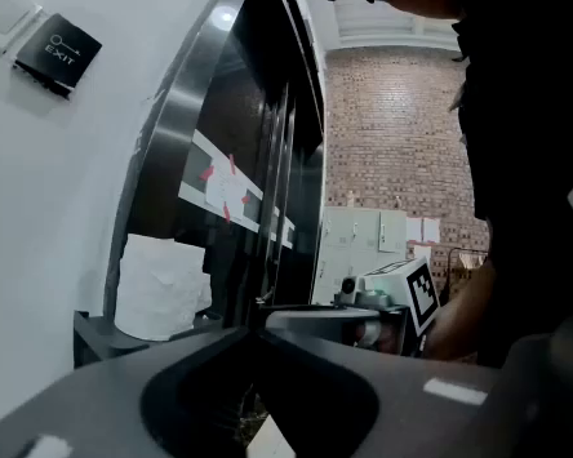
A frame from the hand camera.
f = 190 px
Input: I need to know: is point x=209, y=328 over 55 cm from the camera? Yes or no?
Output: no
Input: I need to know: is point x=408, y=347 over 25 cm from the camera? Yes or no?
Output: no
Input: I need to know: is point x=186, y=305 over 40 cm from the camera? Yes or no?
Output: no
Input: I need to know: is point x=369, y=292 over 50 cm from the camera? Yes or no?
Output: no
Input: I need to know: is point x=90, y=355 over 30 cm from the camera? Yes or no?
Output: no
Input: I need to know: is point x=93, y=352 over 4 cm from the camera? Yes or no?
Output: yes
